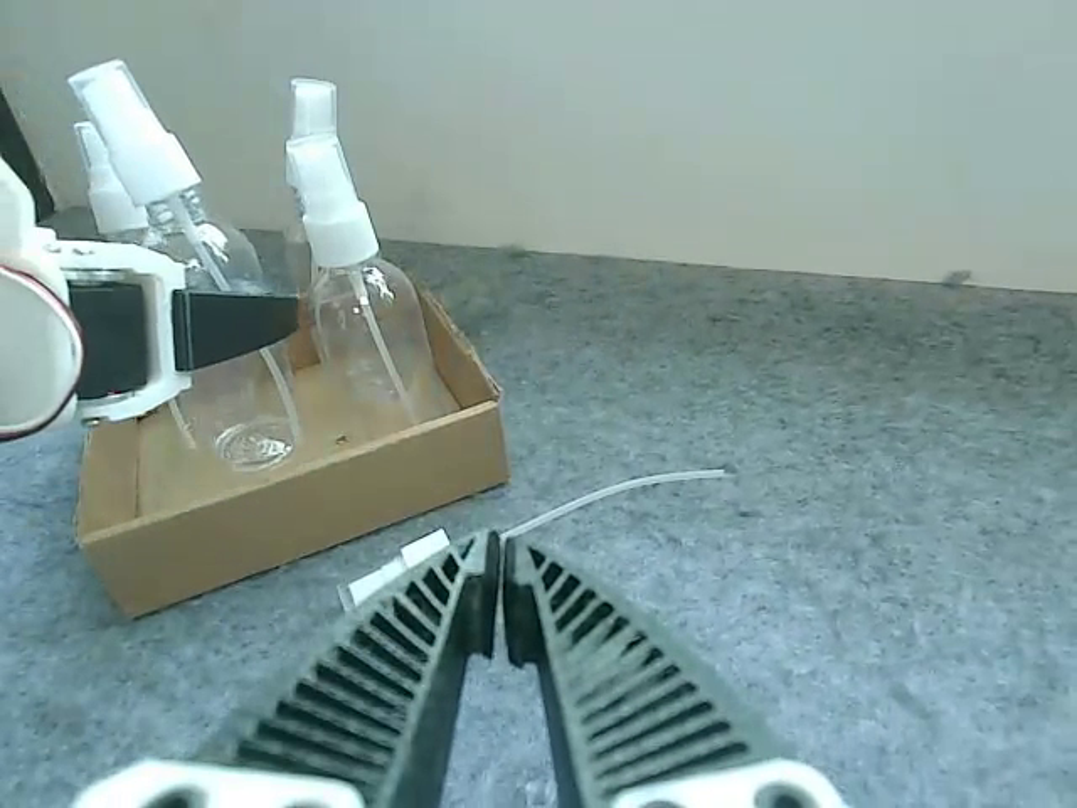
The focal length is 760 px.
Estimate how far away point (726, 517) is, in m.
0.291
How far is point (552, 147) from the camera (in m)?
0.469
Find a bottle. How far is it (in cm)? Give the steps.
Pixel: (364, 302)
Edge pixels: (308, 300), (395, 268)
Span in pixels = √((395 - 308)² + (300 - 268)²) = 93 px
Actual span ≈ 3.4 cm
Depth = focal length × actual span / span in pixels = 760 × 3.4 / 93 = 27.8 cm
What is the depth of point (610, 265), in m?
0.482
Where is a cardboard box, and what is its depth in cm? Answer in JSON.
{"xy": [174, 526], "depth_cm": 26.2}
